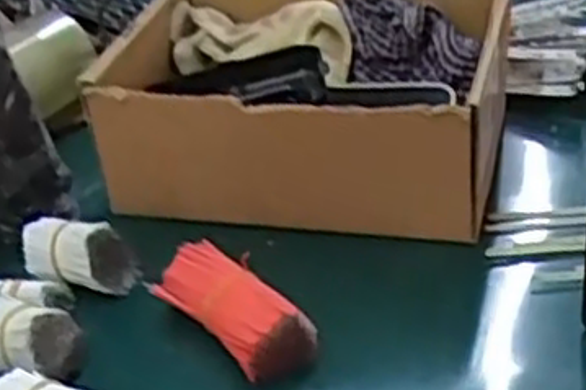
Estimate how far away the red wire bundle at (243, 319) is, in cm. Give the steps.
Edges: (176, 250), (307, 367)
Real span ≈ 8.4 cm
Span in pixels = √((307 − 176)² + (367 − 250)²) = 176 px
Focal length ≈ 1050 px
Distance = focal length × real span / span in pixels = 1050 × 8.4 / 176 = 50.1 cm
